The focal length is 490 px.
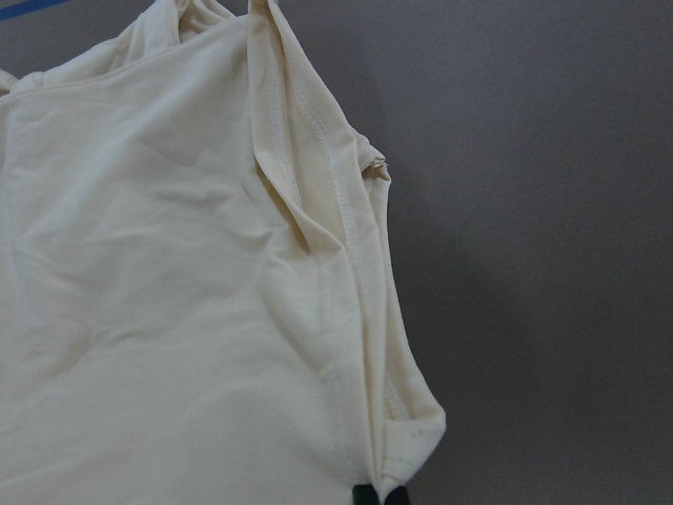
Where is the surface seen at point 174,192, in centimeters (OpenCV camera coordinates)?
(-10.3, -3.7, 30.5)

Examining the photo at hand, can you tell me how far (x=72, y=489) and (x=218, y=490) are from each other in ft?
0.333

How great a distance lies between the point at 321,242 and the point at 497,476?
15.7 cm

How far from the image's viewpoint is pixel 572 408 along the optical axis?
0.259 m

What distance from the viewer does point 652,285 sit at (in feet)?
0.861

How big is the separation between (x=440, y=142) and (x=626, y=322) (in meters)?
0.144

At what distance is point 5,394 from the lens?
1.009 ft

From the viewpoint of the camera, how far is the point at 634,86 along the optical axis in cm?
28.0

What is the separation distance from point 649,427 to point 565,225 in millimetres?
114

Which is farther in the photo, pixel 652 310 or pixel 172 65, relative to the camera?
pixel 172 65

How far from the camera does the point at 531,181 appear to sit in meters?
0.281

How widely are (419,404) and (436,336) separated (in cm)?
5.3

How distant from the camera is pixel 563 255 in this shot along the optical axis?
10.71 inches

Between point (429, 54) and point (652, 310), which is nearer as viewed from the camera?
point (652, 310)

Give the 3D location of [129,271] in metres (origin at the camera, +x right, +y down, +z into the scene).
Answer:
(-0.131, 0.013, 0.306)

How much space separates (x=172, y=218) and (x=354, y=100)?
13.6 cm

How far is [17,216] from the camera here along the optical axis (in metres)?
0.319

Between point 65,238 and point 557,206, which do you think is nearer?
point 557,206

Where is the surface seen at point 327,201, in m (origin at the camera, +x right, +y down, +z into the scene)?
(-0.006, -0.028, 0.276)

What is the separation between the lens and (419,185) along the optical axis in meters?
0.292

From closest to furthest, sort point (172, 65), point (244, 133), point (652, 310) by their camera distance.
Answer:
point (652, 310), point (244, 133), point (172, 65)

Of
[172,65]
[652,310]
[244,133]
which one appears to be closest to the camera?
[652,310]

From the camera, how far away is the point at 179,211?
12.00 inches
